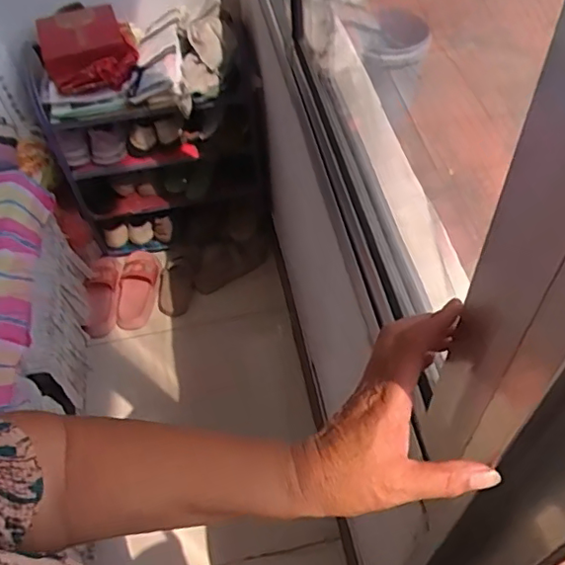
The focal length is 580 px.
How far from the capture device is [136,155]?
4.783 feet

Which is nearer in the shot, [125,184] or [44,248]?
[44,248]

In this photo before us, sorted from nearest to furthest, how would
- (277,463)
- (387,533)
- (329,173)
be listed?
(277,463) → (387,533) → (329,173)

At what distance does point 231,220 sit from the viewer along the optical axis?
5.105ft

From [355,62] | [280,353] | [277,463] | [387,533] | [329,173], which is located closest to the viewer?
[277,463]

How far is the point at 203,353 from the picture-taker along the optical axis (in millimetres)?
1536

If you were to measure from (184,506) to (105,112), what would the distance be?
3.989 feet

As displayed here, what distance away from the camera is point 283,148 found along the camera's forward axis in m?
1.457

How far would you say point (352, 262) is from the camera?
1.620 metres

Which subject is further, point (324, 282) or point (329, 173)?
point (324, 282)

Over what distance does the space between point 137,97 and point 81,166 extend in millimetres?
242

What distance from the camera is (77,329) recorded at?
4.477ft

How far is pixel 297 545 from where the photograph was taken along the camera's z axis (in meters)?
1.184

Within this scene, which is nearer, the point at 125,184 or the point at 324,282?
the point at 125,184

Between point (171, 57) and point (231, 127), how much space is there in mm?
242

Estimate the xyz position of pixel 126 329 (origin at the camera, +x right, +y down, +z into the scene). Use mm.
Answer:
(-397, 120, 1486)

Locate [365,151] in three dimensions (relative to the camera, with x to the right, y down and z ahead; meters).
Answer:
(0.205, -0.321, 1.418)

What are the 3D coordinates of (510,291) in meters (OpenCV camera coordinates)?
(0.114, 0.005, 0.290)

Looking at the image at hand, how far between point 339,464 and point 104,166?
128.8 centimetres

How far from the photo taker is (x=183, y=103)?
52.73 inches

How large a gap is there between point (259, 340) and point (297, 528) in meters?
0.510

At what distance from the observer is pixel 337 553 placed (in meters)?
1.167

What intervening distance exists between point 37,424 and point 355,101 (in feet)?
3.439
